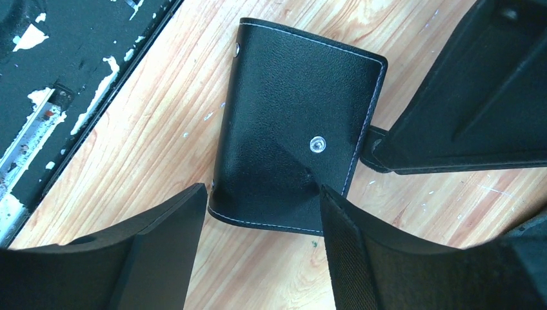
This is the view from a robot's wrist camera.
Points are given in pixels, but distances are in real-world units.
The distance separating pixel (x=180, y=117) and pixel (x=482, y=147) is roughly 13.9 cm.
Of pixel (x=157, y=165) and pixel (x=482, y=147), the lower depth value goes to pixel (x=482, y=147).
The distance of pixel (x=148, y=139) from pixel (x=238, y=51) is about 6.9 cm.
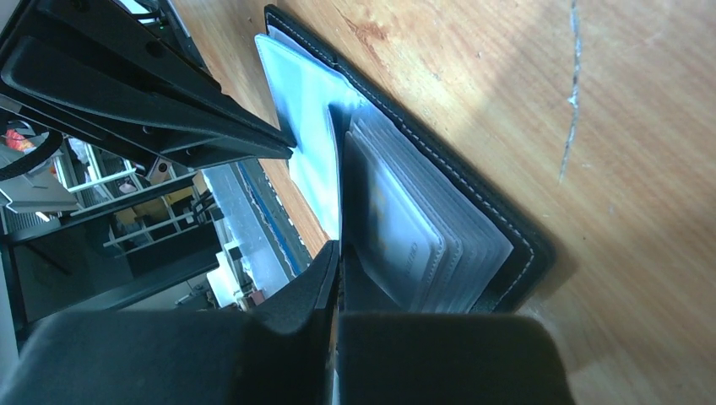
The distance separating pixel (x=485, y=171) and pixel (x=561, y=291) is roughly 3.4 cm.
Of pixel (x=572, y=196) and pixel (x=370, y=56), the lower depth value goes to pixel (x=572, y=196).
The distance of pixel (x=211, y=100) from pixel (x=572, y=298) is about 17.6 cm.
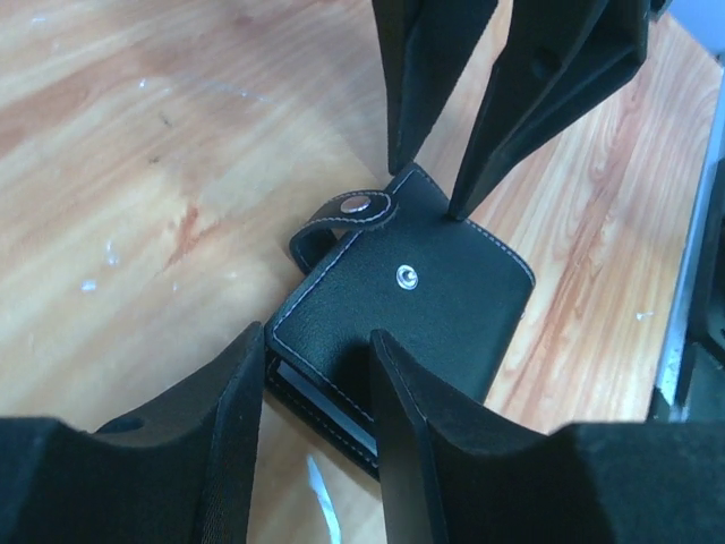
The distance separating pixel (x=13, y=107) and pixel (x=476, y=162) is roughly 15.4 cm.
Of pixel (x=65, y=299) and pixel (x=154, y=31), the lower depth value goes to pixel (x=65, y=299).
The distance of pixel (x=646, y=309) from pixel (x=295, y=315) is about 21.4 cm.
